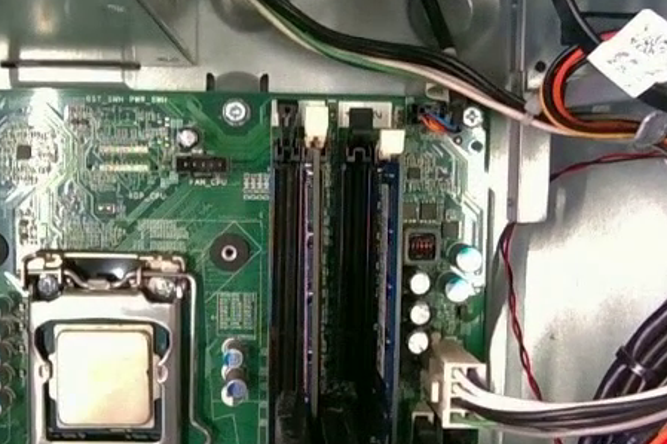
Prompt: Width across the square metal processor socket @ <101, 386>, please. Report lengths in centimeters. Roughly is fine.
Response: ~3 cm

